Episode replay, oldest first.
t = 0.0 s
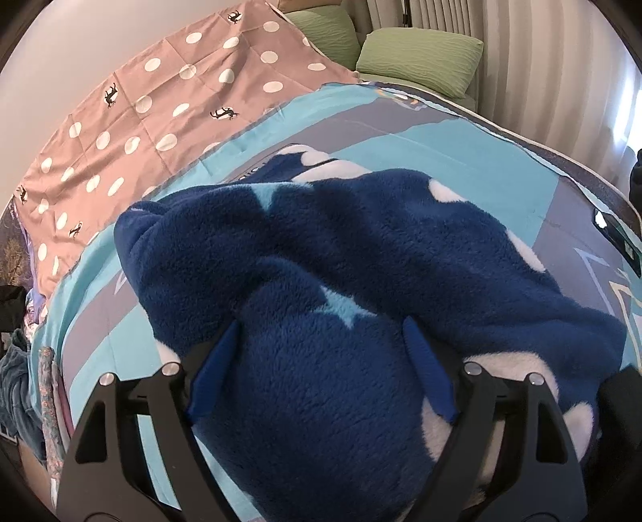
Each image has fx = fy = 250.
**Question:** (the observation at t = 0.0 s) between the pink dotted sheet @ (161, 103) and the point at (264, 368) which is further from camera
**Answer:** pink dotted sheet @ (161, 103)

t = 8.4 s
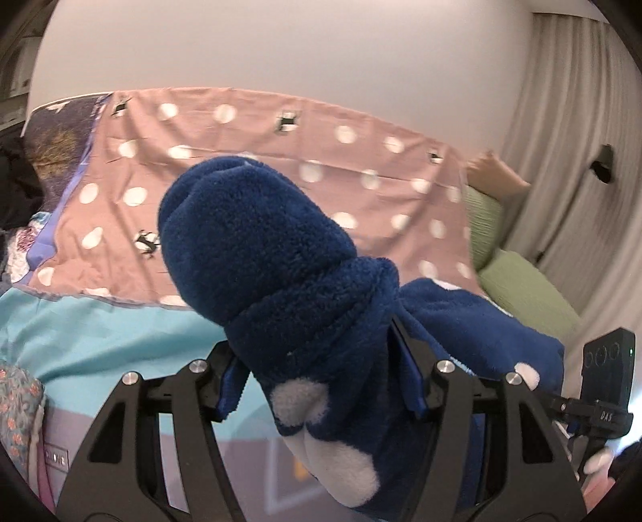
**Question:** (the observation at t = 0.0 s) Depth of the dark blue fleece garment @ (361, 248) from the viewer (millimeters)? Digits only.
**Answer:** 116

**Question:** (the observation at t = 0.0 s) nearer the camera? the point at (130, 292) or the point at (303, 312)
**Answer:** point at (303, 312)

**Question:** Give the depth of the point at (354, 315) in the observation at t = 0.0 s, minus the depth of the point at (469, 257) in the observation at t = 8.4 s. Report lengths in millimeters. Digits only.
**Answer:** -796

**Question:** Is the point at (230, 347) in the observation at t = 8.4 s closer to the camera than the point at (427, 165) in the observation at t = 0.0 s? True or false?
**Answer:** true

